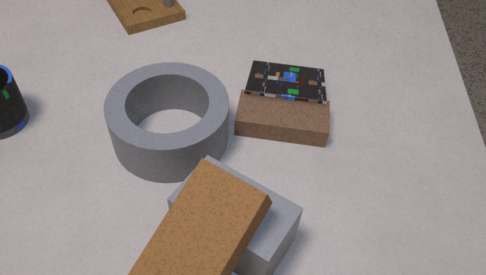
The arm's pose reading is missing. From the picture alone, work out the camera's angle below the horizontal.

Approx. 49 degrees

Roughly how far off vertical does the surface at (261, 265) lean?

Approx. 0 degrees

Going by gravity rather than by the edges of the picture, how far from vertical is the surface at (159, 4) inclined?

Approx. 90 degrees

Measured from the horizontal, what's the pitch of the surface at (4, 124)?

Approx. 88 degrees

